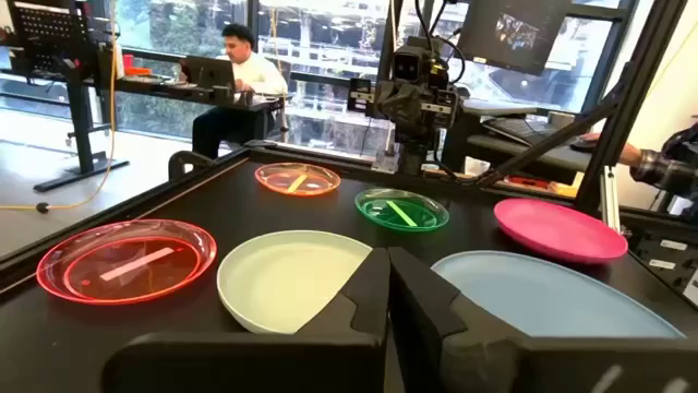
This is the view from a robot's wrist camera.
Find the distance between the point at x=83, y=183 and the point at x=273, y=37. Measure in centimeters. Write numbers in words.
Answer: one hundred eighty-six centimetres
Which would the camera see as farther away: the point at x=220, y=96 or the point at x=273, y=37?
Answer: the point at x=273, y=37
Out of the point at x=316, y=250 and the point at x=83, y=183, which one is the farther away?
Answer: the point at x=83, y=183
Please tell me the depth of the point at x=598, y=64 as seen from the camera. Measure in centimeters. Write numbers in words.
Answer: two hundred eighty-three centimetres
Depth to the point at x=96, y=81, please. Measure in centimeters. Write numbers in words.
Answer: two hundred fourteen centimetres
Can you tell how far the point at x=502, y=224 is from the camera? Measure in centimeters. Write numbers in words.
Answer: fifty-seven centimetres
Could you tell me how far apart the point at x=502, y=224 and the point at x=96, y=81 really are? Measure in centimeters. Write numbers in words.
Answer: two hundred fifty-one centimetres
